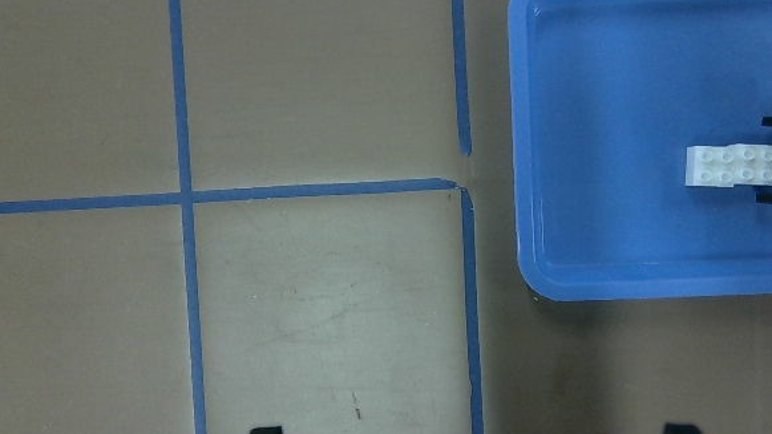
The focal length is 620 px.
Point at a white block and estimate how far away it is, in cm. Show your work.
Location: (731, 165)
Opposite edges: (731, 145), (731, 186)
Apparent span = 186 − 145 = 41 px
True span ≈ 3.3 cm
Distance = focal length × true span ÷ apparent span = 620 × 3.3 ÷ 41 = 49.9 cm
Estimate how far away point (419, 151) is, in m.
0.526
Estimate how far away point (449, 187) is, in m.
0.526
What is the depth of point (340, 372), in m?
0.535
